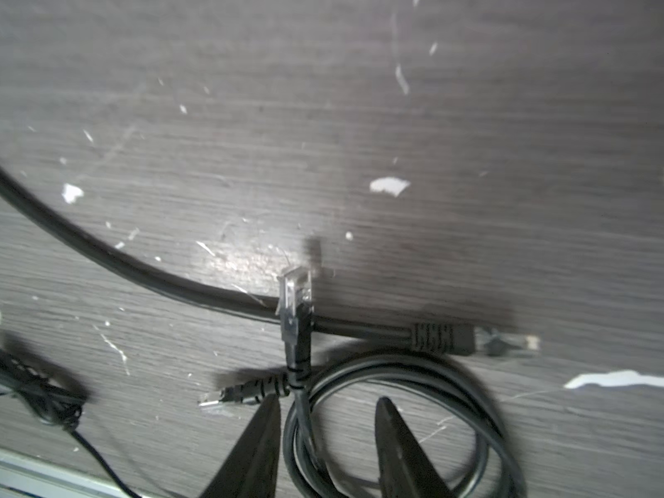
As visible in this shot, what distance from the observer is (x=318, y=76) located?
0.298 ft

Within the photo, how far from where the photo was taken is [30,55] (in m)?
0.105

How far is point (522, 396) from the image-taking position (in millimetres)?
115

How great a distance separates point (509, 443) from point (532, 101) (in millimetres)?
129

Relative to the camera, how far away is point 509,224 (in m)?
0.095

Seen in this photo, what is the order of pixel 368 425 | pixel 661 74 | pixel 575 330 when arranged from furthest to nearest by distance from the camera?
pixel 368 425 → pixel 575 330 → pixel 661 74

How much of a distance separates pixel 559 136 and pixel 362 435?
0.140 metres

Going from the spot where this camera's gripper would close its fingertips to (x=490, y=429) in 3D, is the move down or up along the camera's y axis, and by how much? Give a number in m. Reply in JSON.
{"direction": "down", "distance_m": 0.018}

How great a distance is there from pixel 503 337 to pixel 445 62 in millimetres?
93

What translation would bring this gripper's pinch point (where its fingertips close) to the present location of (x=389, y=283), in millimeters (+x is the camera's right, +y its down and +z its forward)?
(24, -38, 16)

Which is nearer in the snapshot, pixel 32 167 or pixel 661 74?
pixel 661 74

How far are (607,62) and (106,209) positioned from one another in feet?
0.598

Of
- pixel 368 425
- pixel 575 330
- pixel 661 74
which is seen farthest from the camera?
pixel 368 425

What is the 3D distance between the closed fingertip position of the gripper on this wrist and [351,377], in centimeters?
2.5

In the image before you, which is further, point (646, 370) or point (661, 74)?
point (646, 370)

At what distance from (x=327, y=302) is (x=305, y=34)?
8.9cm

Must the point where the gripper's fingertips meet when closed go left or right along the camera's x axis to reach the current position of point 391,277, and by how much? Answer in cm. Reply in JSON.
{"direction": "right", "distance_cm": 2.5}

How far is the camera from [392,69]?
0.285 ft

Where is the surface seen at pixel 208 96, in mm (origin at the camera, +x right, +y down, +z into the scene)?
(-44, -51, 99)

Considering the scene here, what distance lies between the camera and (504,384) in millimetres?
115

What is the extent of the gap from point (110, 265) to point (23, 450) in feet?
0.647

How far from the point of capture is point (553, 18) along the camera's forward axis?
77mm

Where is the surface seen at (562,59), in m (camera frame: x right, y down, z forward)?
(0.064, -0.050, 0.079)

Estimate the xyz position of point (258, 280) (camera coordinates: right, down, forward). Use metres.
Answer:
(-0.032, 0.013, 0.119)

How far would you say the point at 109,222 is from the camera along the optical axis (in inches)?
4.84

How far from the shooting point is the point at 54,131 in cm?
11.3
